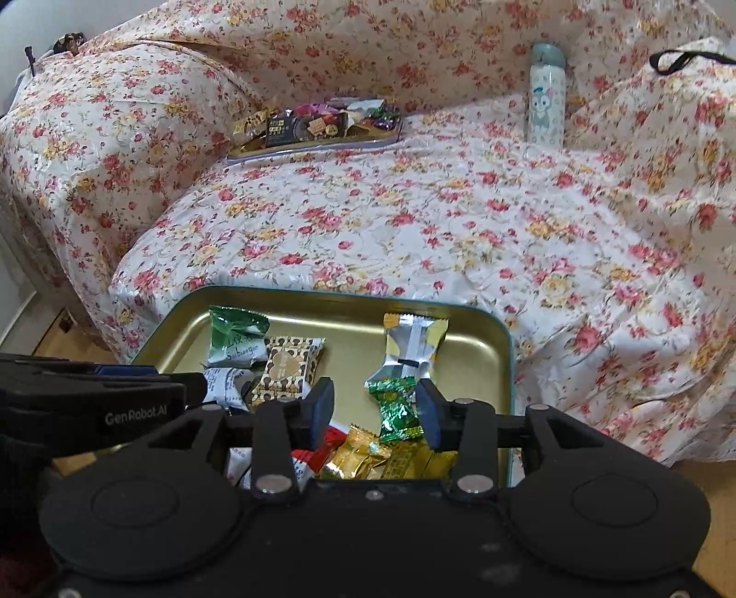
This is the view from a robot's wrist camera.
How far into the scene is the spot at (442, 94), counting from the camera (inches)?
22.8 in
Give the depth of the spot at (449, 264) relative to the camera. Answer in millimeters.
304 mm
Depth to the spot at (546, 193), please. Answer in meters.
0.380 m
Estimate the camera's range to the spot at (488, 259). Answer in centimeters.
30.7 cm
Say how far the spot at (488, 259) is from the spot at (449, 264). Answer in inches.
1.6 in
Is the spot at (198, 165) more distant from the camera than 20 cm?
yes
